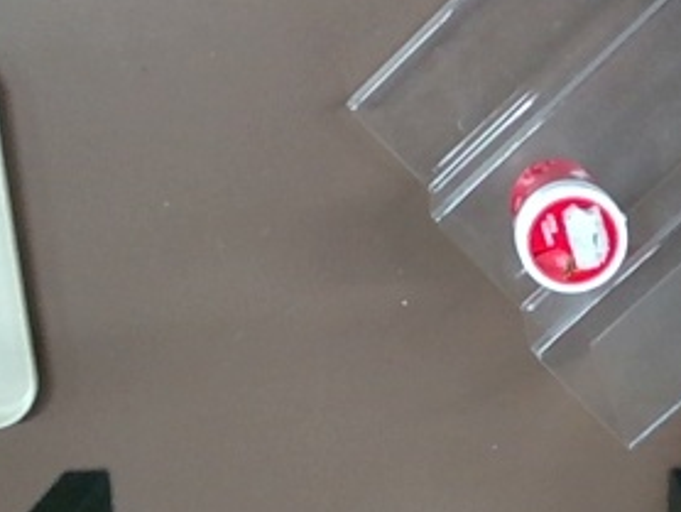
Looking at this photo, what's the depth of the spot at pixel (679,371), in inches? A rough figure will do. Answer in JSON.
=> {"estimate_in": 24}
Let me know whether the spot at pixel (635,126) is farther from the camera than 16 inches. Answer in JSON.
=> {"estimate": true}
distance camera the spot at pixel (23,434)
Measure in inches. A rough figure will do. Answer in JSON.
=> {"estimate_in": 28}
